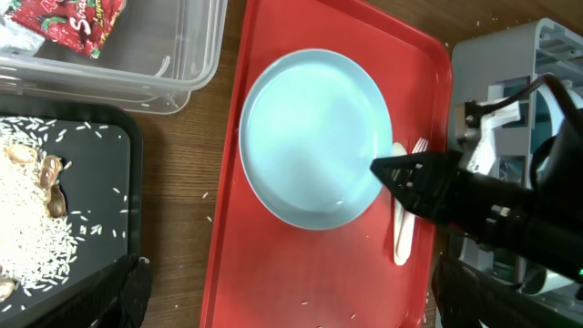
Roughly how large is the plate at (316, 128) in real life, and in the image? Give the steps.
True size ≈ 18.8 cm
Edges: (315, 49), (315, 229)
Size in pixels = 229 − 49 = 180 px
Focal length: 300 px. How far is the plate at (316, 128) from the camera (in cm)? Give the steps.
Depth = focal length × true size / size in pixels = 300 × 18.8 / 180 = 31.3 cm
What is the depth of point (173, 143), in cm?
26.0
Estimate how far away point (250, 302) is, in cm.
29.5
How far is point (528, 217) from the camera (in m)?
0.22
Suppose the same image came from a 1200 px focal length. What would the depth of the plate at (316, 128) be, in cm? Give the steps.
Depth = focal length × true size / size in pixels = 1200 × 18.8 / 180 = 125.3 cm
